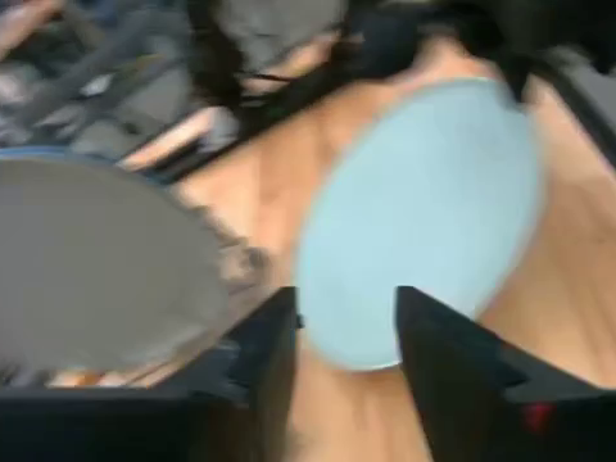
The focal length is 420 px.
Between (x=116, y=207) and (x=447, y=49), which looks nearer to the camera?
(x=116, y=207)

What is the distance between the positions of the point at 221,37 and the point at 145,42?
2.007m

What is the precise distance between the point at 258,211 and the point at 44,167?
11.05 inches

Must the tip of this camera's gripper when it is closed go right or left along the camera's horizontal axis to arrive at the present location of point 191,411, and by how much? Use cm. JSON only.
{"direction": "left", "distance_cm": 2.2}

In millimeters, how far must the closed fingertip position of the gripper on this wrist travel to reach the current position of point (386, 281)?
244

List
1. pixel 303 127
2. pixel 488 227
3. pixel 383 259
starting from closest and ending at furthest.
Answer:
pixel 488 227, pixel 383 259, pixel 303 127

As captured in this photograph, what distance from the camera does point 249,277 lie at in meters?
0.471

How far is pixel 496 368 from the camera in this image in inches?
2.50

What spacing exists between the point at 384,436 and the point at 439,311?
261 mm

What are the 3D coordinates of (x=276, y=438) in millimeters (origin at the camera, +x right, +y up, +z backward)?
(-6, -38, -75)

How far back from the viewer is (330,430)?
33.3 centimetres

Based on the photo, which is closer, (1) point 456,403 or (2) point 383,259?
(1) point 456,403

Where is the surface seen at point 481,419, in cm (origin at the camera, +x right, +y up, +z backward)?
(2.8, -3.0, -6.6)

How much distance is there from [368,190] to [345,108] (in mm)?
212

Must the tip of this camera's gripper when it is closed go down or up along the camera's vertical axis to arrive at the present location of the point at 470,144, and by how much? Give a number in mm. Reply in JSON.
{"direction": "up", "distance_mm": 88}

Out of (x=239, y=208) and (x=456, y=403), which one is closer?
(x=456, y=403)

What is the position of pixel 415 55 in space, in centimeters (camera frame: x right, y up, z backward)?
(6.1, 9.9, -23.5)

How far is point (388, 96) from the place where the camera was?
53.1cm

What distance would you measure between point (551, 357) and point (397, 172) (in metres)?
0.193

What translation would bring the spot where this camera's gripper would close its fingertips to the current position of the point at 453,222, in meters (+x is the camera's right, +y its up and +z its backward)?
(0.101, 0.027, -0.210)

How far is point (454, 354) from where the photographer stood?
0.246ft

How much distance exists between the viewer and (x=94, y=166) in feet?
1.000

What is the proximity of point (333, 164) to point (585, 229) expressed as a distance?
28.7 cm

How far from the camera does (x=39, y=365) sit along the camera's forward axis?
428mm

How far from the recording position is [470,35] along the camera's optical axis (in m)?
0.235

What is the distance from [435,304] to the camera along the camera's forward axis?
0.091m

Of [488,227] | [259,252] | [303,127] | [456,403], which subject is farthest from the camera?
[303,127]
